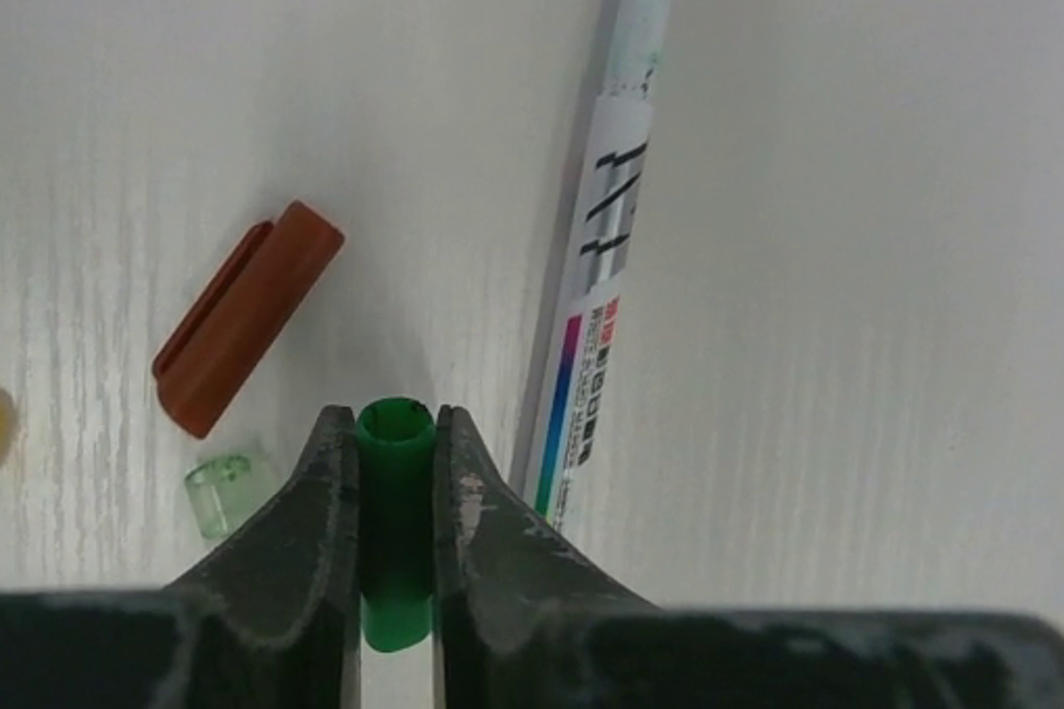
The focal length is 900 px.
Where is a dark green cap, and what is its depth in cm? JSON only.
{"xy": [395, 543], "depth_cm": 12.2}
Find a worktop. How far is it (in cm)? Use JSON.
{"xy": [873, 19], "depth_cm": 15.8}
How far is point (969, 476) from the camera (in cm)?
17.7
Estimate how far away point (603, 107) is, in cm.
15.5
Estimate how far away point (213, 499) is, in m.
0.160
